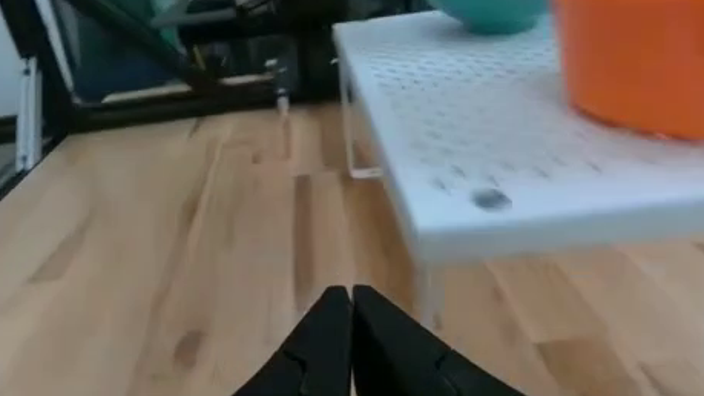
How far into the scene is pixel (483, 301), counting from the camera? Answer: 31.8 centimeters
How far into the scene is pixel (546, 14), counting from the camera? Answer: 31.5 centimeters
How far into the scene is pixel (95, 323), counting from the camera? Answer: 32.2 centimeters
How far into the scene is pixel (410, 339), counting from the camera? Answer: 7.7 centimeters
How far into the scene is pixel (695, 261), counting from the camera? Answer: 33.9 centimeters
